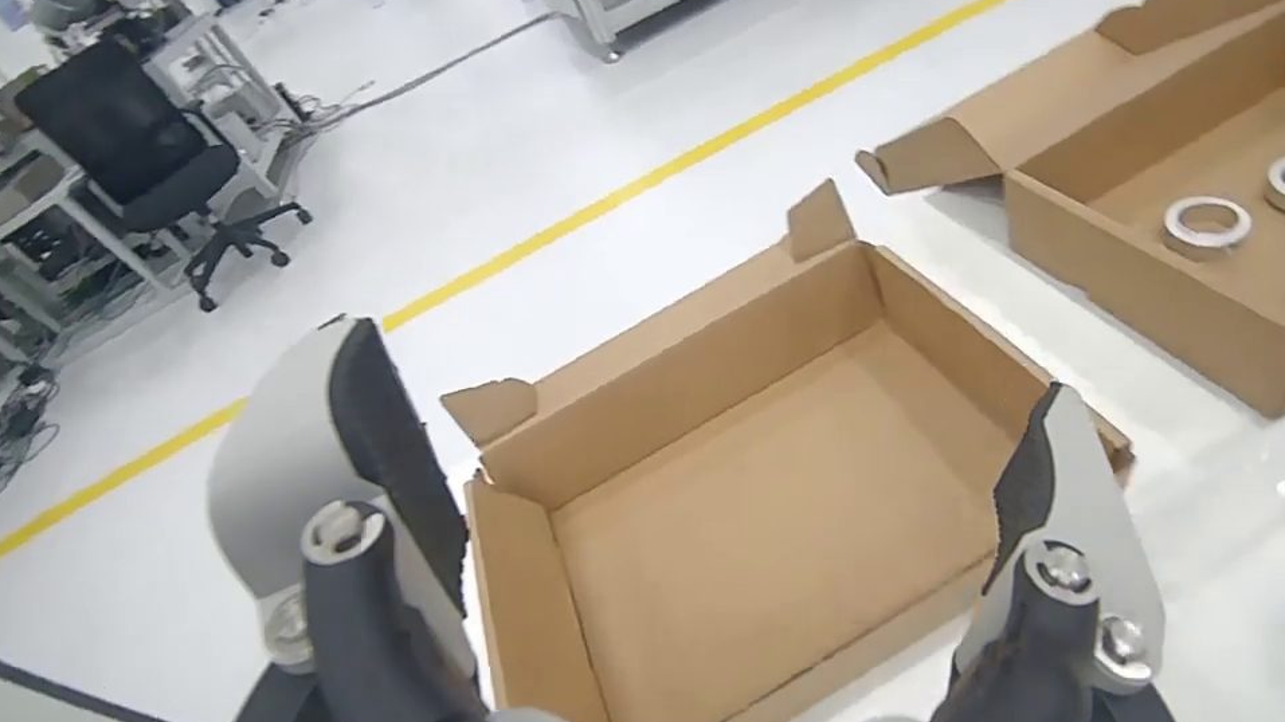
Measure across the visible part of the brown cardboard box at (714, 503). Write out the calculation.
Physical span ≈ 32.3 cm
Endpoints: (486, 631), (1003, 342)
Apparent span = √((1003 - 486)² + (631 - 342)²) = 592 px
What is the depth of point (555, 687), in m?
0.33
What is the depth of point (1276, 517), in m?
0.30
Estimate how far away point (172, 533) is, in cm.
180.4
